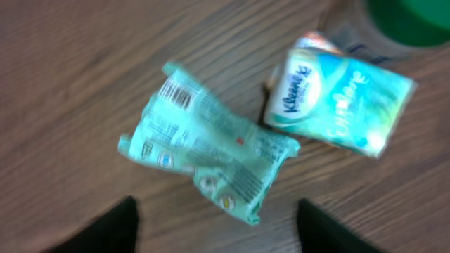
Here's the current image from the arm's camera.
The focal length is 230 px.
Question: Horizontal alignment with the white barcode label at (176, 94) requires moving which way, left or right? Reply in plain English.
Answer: Relative to my fingers, the white barcode label at (176, 94) is on my left.

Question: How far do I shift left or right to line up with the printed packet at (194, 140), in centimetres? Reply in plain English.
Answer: Compared with the fingertips, the printed packet at (194, 140) sits off to the side by 2.2 cm left.

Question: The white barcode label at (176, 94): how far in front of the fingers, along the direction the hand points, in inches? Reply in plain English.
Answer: Looking down the gripper's axis, the fingertips are behind the white barcode label at (176, 94) by 3.8 in.

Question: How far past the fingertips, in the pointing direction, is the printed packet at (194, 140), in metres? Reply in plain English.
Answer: The gripper's remaining advance to be level with the printed packet at (194, 140) is 0.079 m.

